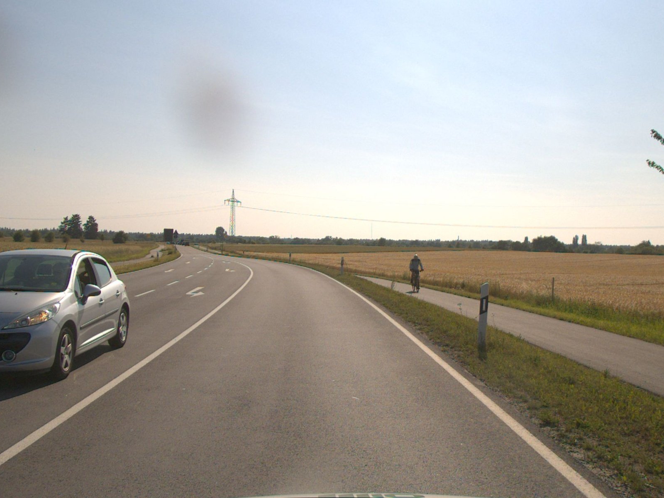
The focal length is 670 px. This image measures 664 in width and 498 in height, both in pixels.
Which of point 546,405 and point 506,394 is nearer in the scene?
point 546,405

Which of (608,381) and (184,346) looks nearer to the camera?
(608,381)

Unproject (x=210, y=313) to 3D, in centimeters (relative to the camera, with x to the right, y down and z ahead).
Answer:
(-289, 144, 1590)

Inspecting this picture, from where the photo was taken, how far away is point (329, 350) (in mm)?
10180

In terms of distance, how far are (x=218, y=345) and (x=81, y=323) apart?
2765 millimetres

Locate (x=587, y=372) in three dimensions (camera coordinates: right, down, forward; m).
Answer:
(3.41, 1.58, 8.94)

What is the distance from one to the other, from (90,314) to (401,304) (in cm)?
1053

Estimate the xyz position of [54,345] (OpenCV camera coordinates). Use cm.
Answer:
(-315, 105, 764)

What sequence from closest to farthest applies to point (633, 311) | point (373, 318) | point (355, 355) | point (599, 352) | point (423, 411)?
1. point (423, 411)
2. point (355, 355)
3. point (599, 352)
4. point (373, 318)
5. point (633, 311)

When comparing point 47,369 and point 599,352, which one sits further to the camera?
point 599,352

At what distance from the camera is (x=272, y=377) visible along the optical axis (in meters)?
7.99

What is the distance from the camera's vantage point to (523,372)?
8.41m

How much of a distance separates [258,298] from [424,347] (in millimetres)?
10393

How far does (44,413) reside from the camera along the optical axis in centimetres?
628

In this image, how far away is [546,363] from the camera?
8968 millimetres

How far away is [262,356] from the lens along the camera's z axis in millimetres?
9588

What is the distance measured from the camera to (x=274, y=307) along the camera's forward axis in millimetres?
17277

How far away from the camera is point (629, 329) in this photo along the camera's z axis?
16.7 m

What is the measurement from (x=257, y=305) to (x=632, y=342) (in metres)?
9.21

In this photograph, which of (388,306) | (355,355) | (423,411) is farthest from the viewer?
(388,306)

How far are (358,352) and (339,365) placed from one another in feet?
3.80

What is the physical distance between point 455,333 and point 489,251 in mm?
1838

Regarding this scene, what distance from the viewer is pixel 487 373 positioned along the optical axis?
8.28 meters
